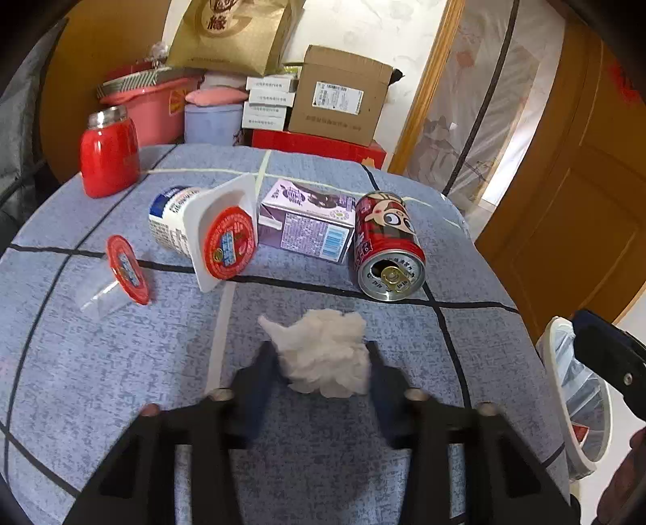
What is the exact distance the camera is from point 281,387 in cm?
12.0

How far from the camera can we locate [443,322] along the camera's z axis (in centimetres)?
17.6

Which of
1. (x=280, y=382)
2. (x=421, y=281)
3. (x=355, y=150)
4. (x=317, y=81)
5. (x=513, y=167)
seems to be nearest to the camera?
(x=280, y=382)

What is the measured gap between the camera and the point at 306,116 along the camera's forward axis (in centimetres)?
55.9

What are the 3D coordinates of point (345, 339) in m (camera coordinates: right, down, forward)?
(0.012, 0.027, 0.113)

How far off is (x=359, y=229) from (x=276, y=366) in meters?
0.12

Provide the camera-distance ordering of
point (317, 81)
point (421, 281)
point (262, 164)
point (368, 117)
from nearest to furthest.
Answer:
point (421, 281) → point (262, 164) → point (317, 81) → point (368, 117)

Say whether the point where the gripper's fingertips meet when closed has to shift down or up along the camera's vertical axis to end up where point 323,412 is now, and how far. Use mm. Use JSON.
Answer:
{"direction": "down", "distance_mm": 32}

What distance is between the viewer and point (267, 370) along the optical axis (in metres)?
0.09

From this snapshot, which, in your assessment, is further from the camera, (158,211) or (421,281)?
(421,281)

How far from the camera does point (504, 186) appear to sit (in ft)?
3.56

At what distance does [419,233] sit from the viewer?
256 mm

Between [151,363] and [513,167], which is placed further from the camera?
[513,167]

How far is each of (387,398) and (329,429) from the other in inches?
2.04

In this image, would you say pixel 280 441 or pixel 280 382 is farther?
pixel 280 382

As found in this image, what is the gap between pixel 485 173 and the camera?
1.05m

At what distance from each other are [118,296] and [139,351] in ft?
0.15

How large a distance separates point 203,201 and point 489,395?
0.22 metres

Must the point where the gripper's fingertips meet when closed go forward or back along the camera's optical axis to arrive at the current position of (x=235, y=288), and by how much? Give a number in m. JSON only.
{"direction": "forward", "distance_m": 0.024}

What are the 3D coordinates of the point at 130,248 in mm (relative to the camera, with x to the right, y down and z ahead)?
(-125, -23, 128)

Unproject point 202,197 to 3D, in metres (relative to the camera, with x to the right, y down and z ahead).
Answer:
(-0.063, -0.045, 0.116)

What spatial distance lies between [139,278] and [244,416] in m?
0.12

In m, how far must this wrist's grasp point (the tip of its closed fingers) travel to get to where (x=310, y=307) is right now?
0.03

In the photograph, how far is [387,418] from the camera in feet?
0.23

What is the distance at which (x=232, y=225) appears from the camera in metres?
0.14

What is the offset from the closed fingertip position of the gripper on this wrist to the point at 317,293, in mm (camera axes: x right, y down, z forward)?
(-2, -27, 38)

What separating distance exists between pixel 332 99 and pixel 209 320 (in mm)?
646
